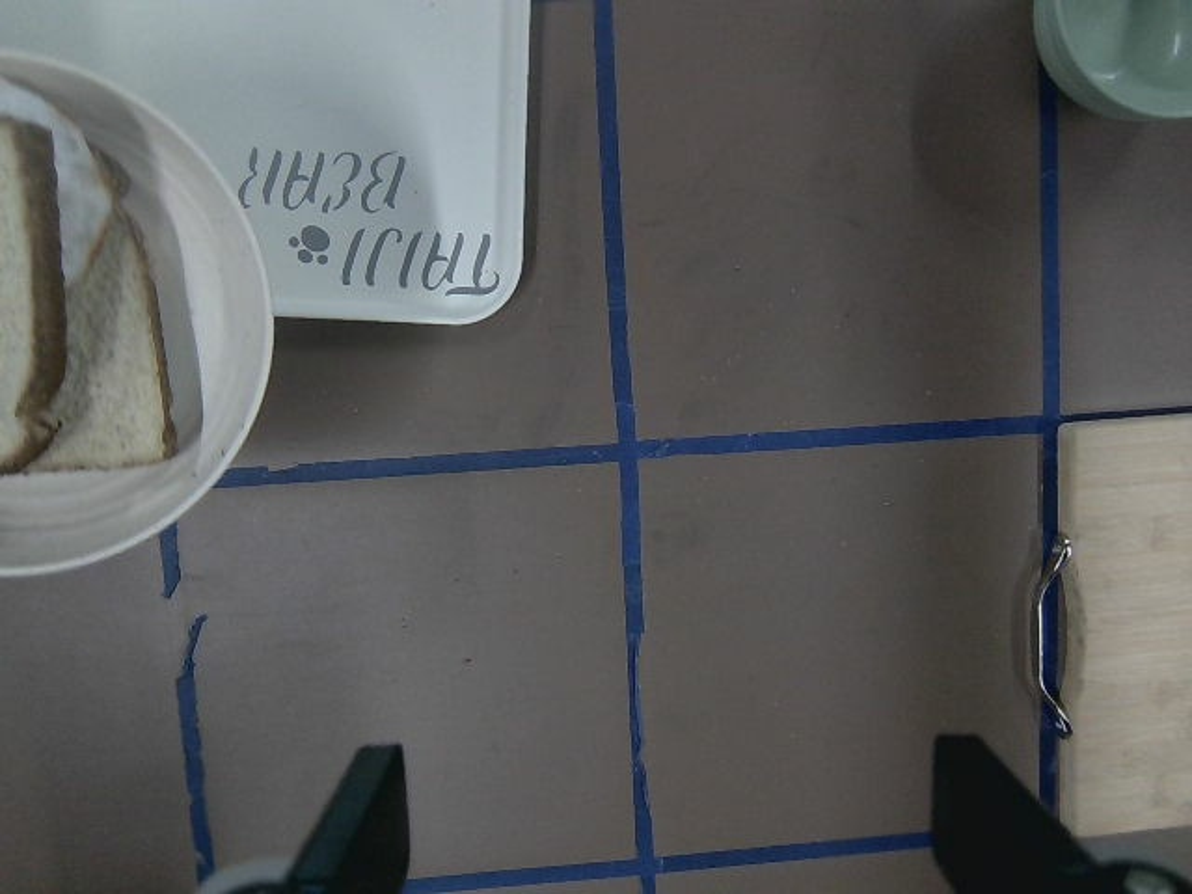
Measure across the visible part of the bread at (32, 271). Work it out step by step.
Real size: about 13.4 cm
Endpoints: (32, 125), (32, 459)
Apparent size = 459 - 125 = 334 px
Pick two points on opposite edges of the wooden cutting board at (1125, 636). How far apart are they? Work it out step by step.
Real size: about 23.4 cm
Endpoints: (1125, 421), (1125, 829)
Apparent size = 829 - 421 = 408 px
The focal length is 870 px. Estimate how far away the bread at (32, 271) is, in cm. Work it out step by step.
Depth = focal length * real size / apparent size = 870 * 13.4 / 334 = 34.9 cm
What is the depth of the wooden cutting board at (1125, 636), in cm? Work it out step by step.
Depth = focal length * real size / apparent size = 870 * 23.4 / 408 = 49.9 cm
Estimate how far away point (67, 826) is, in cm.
46.4
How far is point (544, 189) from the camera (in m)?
0.446
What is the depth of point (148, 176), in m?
0.368
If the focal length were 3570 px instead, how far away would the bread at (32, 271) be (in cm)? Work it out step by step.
Depth = focal length * real size / apparent size = 3570 * 13.4 / 334 = 143.2 cm
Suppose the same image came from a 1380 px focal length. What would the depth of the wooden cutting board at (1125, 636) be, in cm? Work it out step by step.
Depth = focal length * real size / apparent size = 1380 * 23.4 / 408 = 79.1 cm
